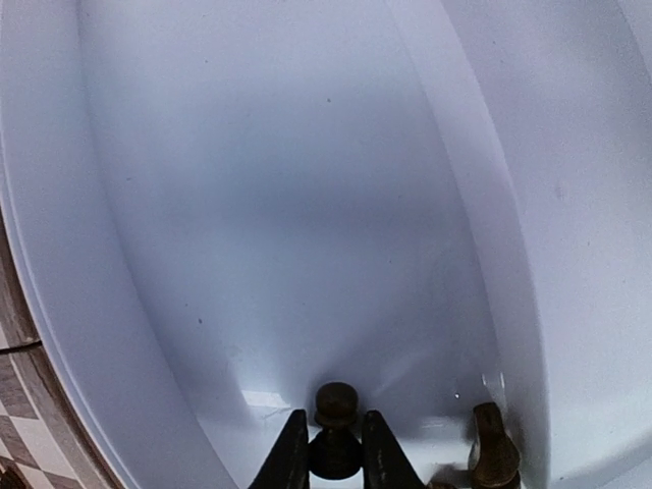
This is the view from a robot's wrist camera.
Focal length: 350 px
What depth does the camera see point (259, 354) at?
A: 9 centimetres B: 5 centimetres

A

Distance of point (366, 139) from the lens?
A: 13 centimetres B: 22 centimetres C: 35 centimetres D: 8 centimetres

D

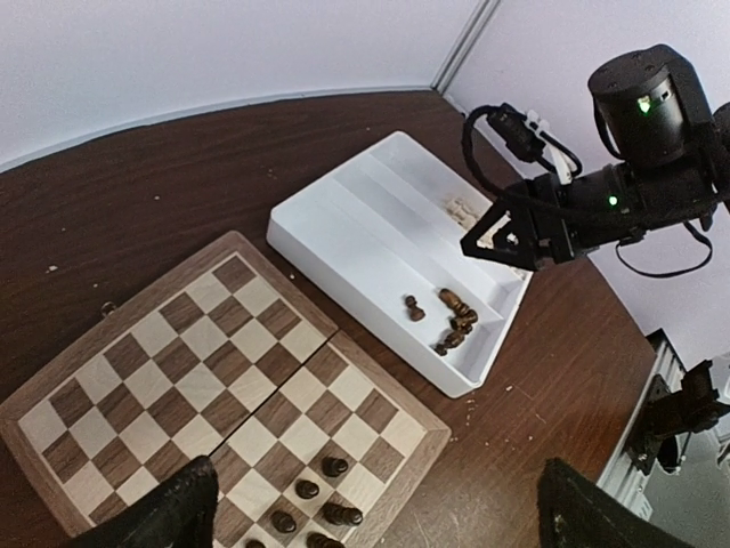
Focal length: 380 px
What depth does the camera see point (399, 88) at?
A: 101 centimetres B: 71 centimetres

B

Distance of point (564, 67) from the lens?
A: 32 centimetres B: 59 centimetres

B

